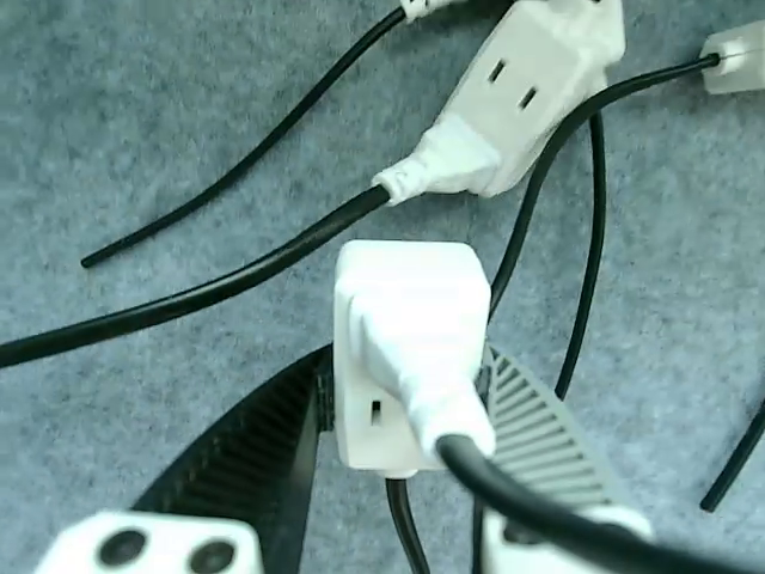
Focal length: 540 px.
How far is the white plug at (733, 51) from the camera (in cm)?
16.9
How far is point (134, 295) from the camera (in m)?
0.184
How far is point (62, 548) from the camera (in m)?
0.070
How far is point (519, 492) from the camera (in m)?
0.078
